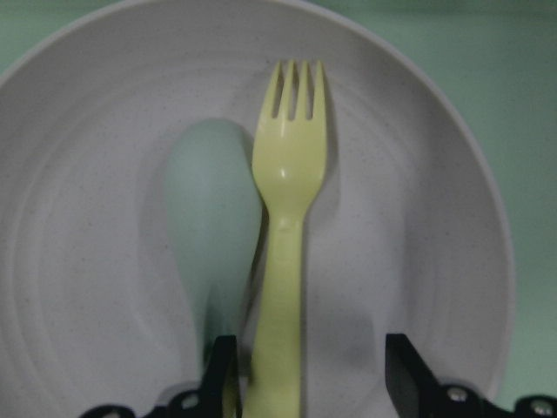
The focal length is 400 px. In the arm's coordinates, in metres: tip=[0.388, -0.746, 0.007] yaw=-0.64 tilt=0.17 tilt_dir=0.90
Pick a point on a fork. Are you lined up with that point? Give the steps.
Fork: pixel (289, 160)
Where the gripper would land: (310, 355)
Error right in the picture ≈ -0.008 m
Error up in the picture ≈ 0.075 m
Picture right, in the arm's axes = (cos(yaw), sin(yaw)) = (cos(-0.64), sin(-0.64)) = (0.802, -0.597)
Picture up, in the arm's axes = (-sin(yaw), cos(yaw)) = (0.597, 0.802)
Move = error right · picture right + error up · picture up = -0.008 · (0.802, -0.597) + 0.075 · (0.597, 0.802) = (0.038, 0.065) m
Target = tip + move = (0.388, -0.746) + (0.038, 0.065) = (0.426, -0.681) m
Distance to move = √(0.038² + 0.065²) = 0.075 m
Lined up (within 0.02 m)? 0.075 ≥ 0.02, so no
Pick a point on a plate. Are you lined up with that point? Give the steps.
Plate: pixel (409, 254)
Where the gripper would land: (310, 355)
Error right in the picture ≈ 0.039 m
Error up in the picture ≈ 0.039 m
Picture right, in the arm's axes = (cos(yaw), sin(yaw)) = (cos(-0.64), sin(-0.64)) = (0.802, -0.597)
Picture up, in the arm's axes = (-sin(yaw), cos(yaw)) = (0.597, 0.802)
Move = error right · picture right + error up · picture up = 0.039 · (0.802, -0.597) + 0.039 · (0.597, 0.802) = (0.055, 0.008) m
Target = tip + move = (0.388, -0.746) + (0.055, 0.008) = (0.443, -0.738) m
Distance to move = √(0.055² + 0.008²) = 0.056 m
Lined up (within 0.02 m)? 0.056 ≥ 0.02, so no
